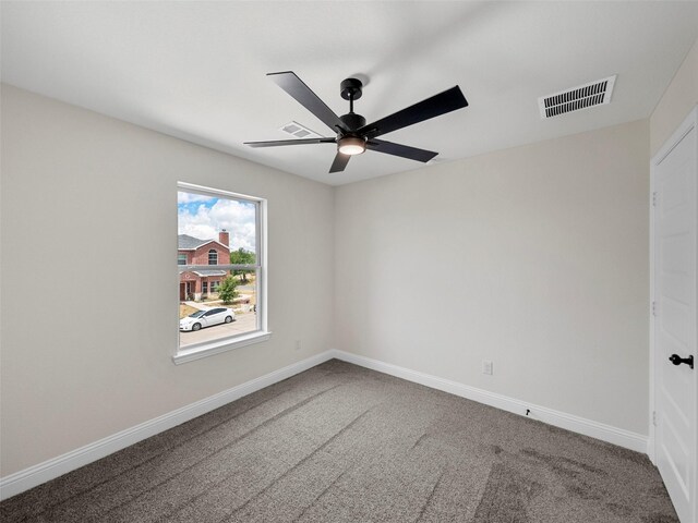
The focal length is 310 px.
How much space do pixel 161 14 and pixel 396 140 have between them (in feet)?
6.14

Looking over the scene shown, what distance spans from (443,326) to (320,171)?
2330 mm

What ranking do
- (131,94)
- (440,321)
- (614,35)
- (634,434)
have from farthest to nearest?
(440,321) → (634,434) → (131,94) → (614,35)

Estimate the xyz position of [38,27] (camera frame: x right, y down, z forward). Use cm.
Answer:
(-147, -111, 145)

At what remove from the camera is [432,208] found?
3.51m

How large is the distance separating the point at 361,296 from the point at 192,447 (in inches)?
97.7

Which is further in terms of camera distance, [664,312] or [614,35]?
[664,312]

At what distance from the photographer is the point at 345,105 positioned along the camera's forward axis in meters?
2.14

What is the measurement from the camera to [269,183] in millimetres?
3602

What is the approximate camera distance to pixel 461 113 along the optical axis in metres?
2.27

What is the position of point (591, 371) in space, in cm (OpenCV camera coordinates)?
(205, 92, 258)

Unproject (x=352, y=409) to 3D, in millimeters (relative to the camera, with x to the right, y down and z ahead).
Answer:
(38, 1462, 3027)

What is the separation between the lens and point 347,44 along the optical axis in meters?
1.55

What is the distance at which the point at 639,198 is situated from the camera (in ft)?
7.74

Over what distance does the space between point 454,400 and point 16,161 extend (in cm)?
404

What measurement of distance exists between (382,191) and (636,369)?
117 inches

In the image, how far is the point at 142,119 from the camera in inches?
94.2

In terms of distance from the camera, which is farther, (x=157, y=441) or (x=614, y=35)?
(x=157, y=441)

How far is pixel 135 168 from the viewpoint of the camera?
2506mm

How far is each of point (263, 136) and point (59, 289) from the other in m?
1.89

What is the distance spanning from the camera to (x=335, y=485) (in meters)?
2.02

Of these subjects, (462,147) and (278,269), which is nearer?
(462,147)

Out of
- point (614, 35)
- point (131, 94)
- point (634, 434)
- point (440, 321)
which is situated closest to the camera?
point (614, 35)
